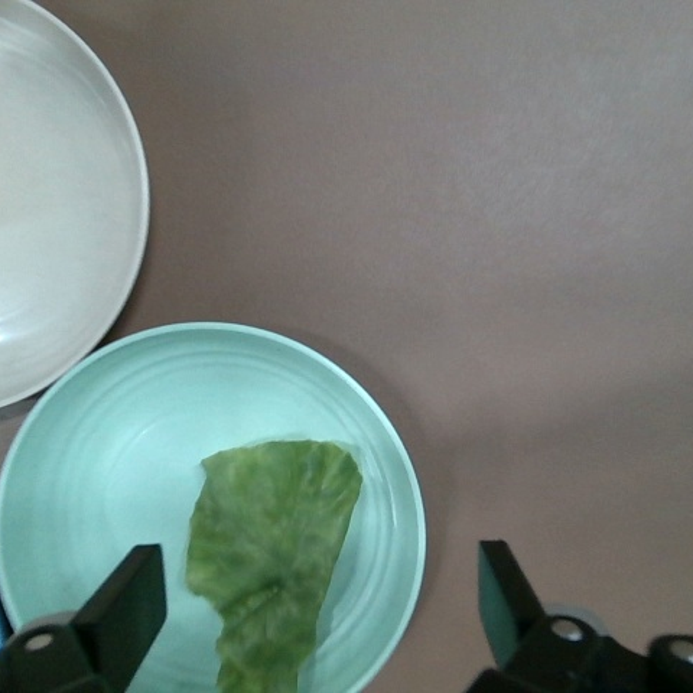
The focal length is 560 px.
> how far away is the lettuce from the camera in this shot
If it isn't there, say "not visible".
Approx. 25.0cm.
